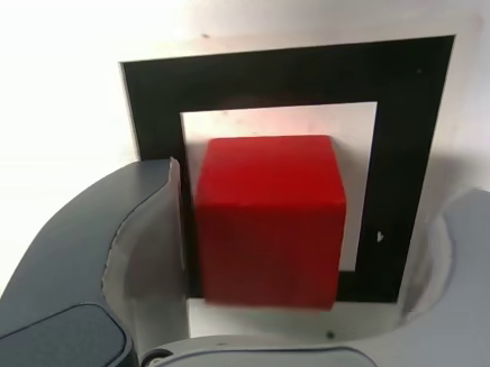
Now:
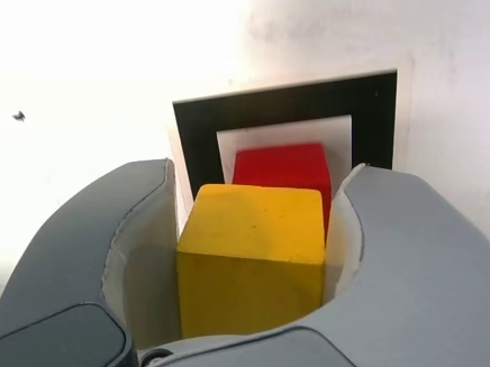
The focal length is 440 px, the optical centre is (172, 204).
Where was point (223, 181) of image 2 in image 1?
[189, 180]
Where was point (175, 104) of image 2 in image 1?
[126, 67]
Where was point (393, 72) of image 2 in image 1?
[450, 36]
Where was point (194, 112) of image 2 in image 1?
[153, 81]
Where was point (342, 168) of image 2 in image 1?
[358, 180]
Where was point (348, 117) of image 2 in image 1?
[373, 104]
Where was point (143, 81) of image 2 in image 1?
[78, 27]
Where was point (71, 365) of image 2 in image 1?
on the gripper
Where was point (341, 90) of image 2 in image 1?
[368, 61]
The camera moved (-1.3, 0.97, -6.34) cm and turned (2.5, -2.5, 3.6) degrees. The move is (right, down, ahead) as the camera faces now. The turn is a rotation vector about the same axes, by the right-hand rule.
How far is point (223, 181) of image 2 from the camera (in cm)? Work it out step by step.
Same point in image 1: (189, 180)
Lens distortion: small
Corrected for the turn = (189, 180) rotated by (-2.5, 2.5, -3.6) degrees = (207, 198)
Shift in y = 198 - 181 = 17 px
Pixels from centre = 198 - 204 = -6 px
Depth = (focal length · move down - pixels from centre · move ahead) / shift = (440 · 0.97 - (-6) · (-6.34)) / 17 = (426.8 - 38.04) / 17 = 388.76 / 17 = 22.9 cm
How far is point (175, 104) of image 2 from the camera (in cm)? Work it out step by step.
Same point in image 1: (126, 67)
Lens distortion: small
Corrected for the turn = (126, 67) rotated by (-2.5, 2.5, -3.6) degrees = (138, 91)
Shift in x = 138 - 175 = -37 px
Pixels from centre = 138 - 172 = -34 px
Depth = (focal length · move right - pixels from centre · move ahead) / shift = (440 · (-1.3) - (-34) · (-6.34)) / (-37) = (-572 - 215.56) / (-37) = -787.56 / (-37) = 21.3 cm
